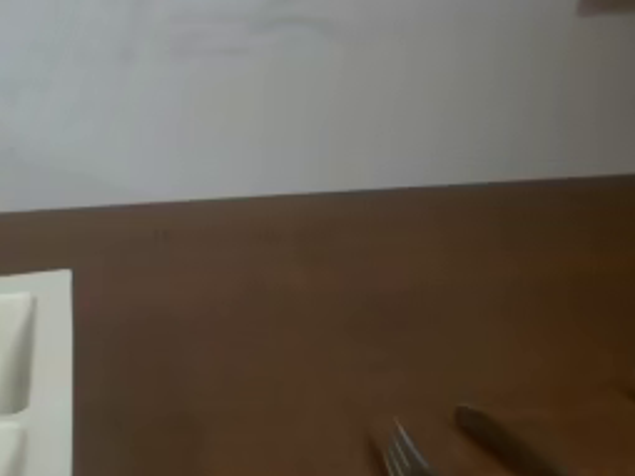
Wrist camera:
Let me know the depth of the spot at pixel <245, 100>. A rough figure will do.
59 centimeters
What is the distance between the camera and the spot at pixel <628, 337>? A rough figure will do.
48 centimeters
Say the depth of the spot at pixel <516, 88>. A rough figure will do.
64 centimeters
Is distance camera to the spot at pixel <108, 454> smaller than 20 centimeters?
no
